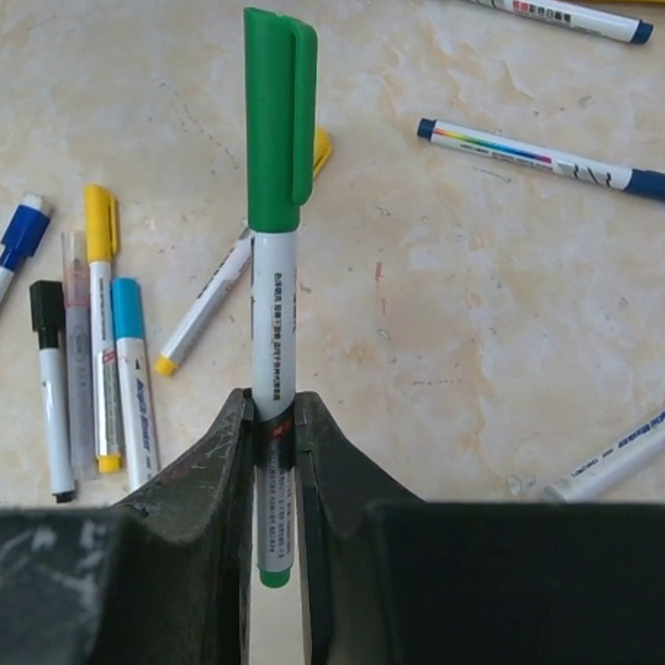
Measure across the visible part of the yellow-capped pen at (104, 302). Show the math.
Physical size ≈ 13.9 cm
Endpoints: (100, 186), (110, 471)
Size in the image = sqrt((110 - 100)^2 + (471 - 186)^2) = 285 px
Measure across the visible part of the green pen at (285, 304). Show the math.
Physical size ≈ 12.4 cm
Endpoints: (280, 16), (290, 568)
Size in the image = sqrt((290 - 280)^2 + (568 - 16)^2) = 552 px
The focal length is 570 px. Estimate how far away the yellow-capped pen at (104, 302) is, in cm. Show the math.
Depth = focal length * physical size / size in the image = 570 * 13.9 / 285 = 27.8 cm
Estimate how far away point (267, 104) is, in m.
0.107
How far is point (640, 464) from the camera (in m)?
0.241
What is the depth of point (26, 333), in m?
0.283
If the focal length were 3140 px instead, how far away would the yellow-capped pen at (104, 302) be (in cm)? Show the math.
Depth = focal length * physical size / size in the image = 3140 * 13.9 / 285 = 153.1 cm
